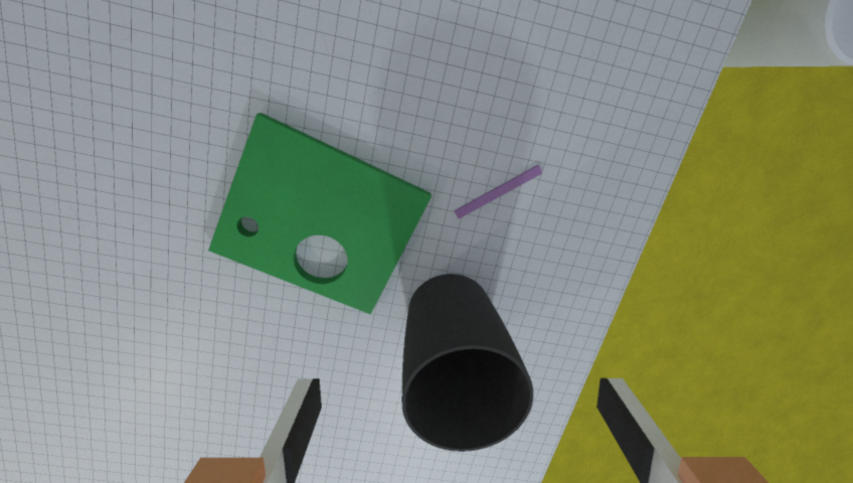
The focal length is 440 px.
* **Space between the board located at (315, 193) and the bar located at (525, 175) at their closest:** 2.7 centimeters
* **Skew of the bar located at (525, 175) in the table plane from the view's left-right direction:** 29°
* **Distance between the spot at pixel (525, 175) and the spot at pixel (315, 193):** 18.7 centimeters
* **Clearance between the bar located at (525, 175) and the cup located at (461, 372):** 5.7 centimeters
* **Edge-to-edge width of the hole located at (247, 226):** 1.9 centimeters
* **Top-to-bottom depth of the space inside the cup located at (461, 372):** 12.6 centimeters
